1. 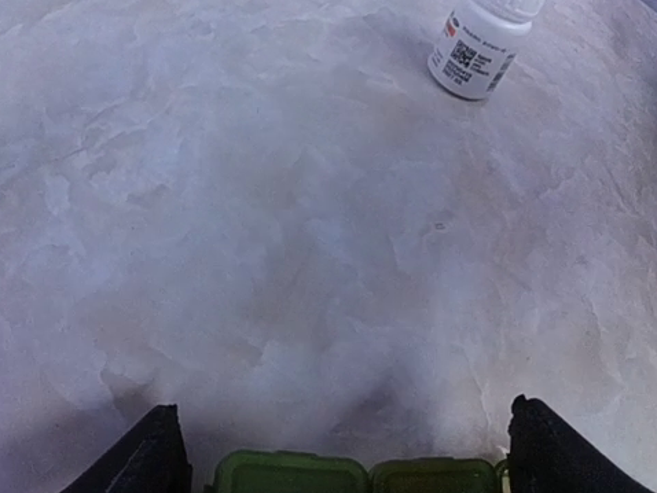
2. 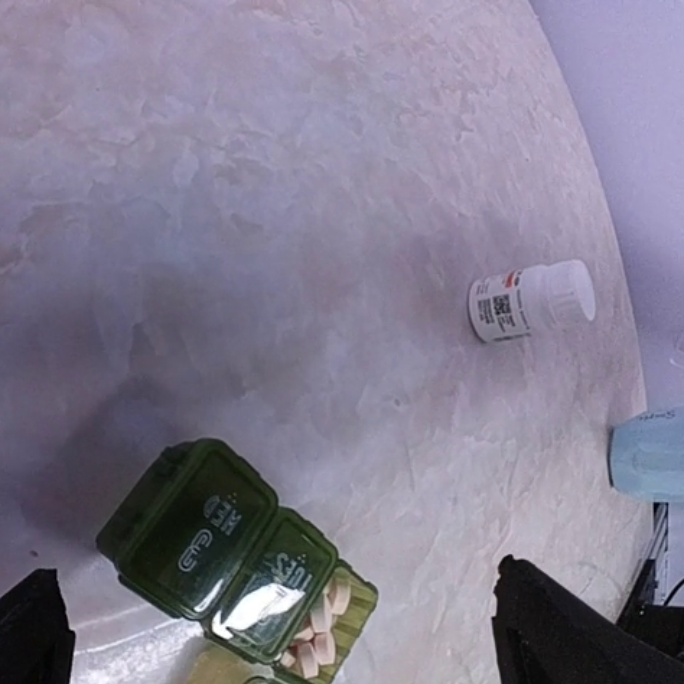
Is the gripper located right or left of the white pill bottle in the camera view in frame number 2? left
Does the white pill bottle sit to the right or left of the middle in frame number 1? right
